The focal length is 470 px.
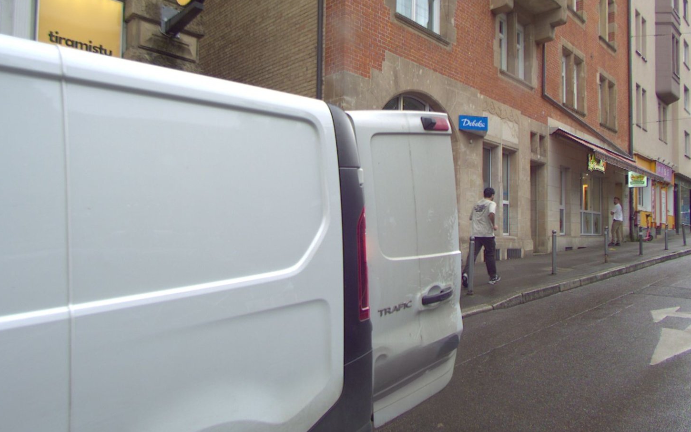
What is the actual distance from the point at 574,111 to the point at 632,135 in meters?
7.18

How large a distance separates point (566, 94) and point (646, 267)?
6813 mm

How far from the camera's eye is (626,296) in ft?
28.1

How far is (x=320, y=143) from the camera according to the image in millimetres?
1673

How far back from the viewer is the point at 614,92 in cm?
2057

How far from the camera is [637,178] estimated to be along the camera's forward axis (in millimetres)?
21179

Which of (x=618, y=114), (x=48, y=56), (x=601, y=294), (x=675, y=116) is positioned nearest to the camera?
(x=48, y=56)

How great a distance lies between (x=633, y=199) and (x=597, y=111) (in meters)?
5.46

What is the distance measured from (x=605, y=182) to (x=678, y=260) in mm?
5354

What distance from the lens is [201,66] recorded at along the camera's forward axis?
1460mm

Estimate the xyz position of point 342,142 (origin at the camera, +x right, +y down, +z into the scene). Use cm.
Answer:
(-1, -26, 172)

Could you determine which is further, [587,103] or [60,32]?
[587,103]

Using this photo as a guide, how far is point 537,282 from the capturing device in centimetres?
875

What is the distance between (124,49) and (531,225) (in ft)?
47.1

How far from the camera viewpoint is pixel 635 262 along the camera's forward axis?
499 inches

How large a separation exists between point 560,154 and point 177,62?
1639 cm

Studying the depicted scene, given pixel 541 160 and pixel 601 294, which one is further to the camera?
pixel 541 160

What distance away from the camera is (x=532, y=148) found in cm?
1431

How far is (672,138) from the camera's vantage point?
2737 centimetres

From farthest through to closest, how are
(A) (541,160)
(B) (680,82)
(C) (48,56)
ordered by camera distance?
(B) (680,82), (A) (541,160), (C) (48,56)

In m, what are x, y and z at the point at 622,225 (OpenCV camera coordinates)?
(10.74, 0.33, 18.95)

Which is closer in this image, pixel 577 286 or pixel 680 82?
pixel 577 286

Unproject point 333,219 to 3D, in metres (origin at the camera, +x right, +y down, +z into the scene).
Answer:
(-0.05, 0.01, 1.93)
